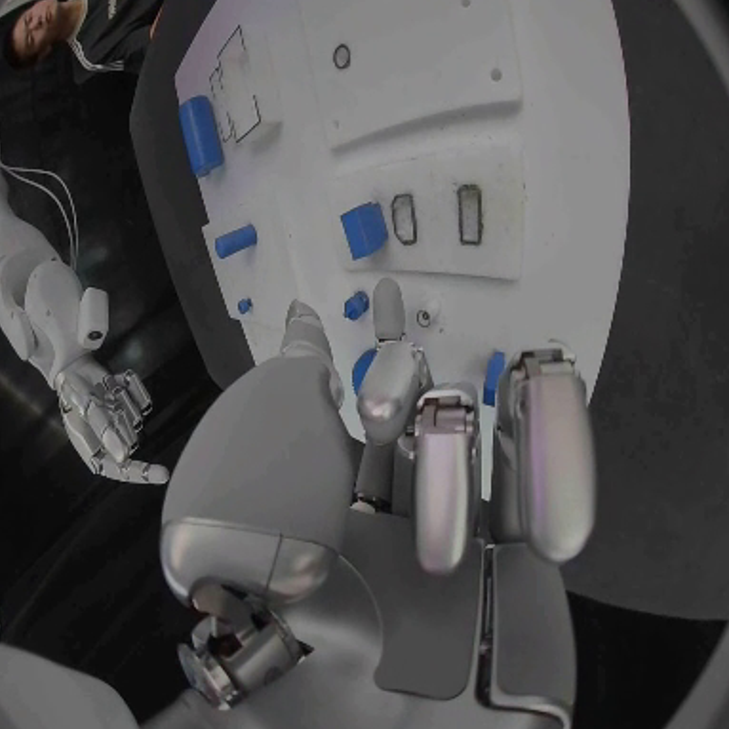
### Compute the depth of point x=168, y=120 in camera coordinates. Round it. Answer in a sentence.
Point x=168, y=120 has a depth from the camera of 9 in.

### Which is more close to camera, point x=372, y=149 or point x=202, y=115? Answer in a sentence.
Of point x=372, y=149 and point x=202, y=115, the lower depth value goes to point x=372, y=149.

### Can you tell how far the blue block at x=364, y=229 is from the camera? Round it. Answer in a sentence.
The depth of the blue block at x=364, y=229 is 5 in.

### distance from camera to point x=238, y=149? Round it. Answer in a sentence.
The camera is separated from point x=238, y=149 by 7 in.

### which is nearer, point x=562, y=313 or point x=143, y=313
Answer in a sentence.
In the comparison between point x=562, y=313 and point x=143, y=313, the closer to the camera is point x=562, y=313.

